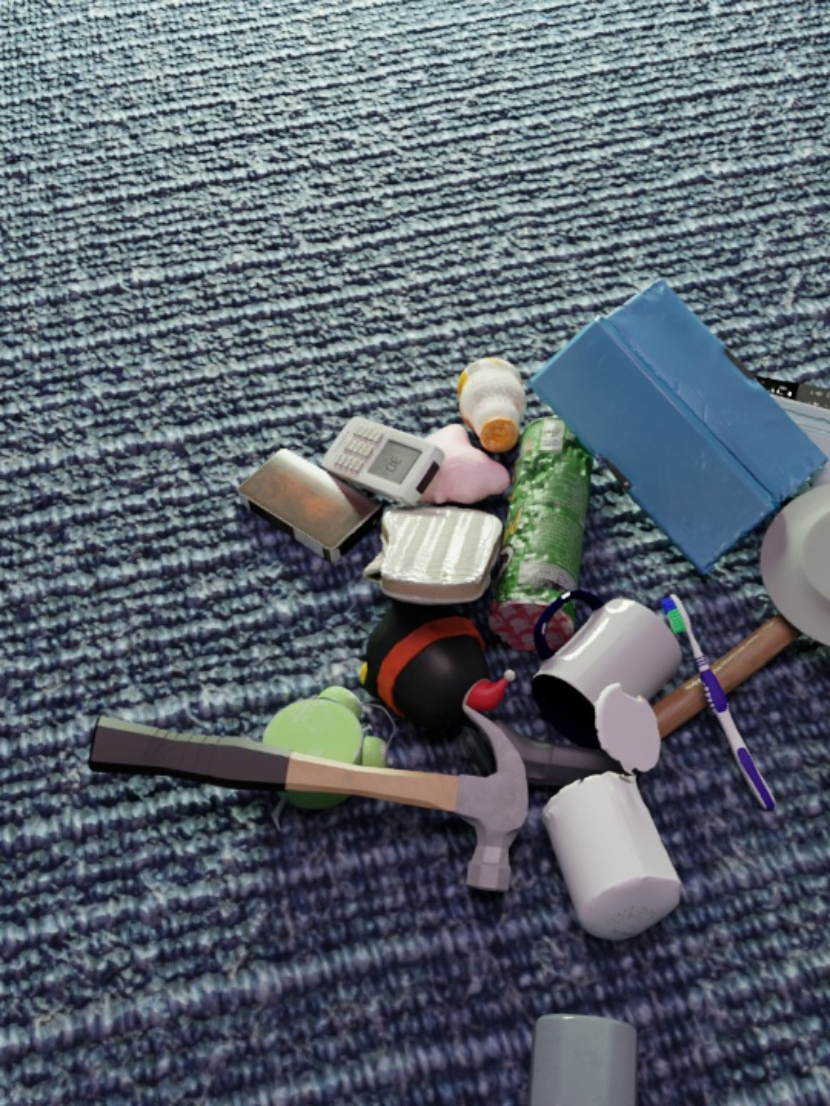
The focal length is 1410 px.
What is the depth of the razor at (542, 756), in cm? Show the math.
Opposite edges: (466, 730), (622, 771)
Real span parallel to the image plane ≈ 12.5 cm
Apparent span = √((622 - 466)² + (771 - 730)²) = 161 px
Distance = focal length × real span / apparent span = 1410 × 12.5 / 161 = 109.5 cm
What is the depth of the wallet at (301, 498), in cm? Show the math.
Opposite edges: (252, 473), (358, 536)
Real span parallel to the image plane ≈ 11.3 cm
Apparent span = √((358 - 252)² + (536 - 473)²) = 123 px
Distance = focal length × real span / apparent span = 1410 × 11.3 / 123 = 129.5 cm
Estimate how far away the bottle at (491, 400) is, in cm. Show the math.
Opposite edges: (491, 357), (491, 453)
Real span parallel to the image plane ≈ 9.1 cm
Apparent span = 453 - 357 = 96 px
Distance = focal length × real span / apparent span = 1410 × 9.1 / 96 = 133.7 cm
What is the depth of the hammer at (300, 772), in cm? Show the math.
Opposite edges: (100, 717), (512, 844)
Real span parallel to the image plane ≈ 32.3 cm
Apparent span = √((512 - 100)² + (844 - 717)²) = 431 px
Distance = focal length × real span / apparent span = 1410 × 32.3 / 431 = 105.7 cm
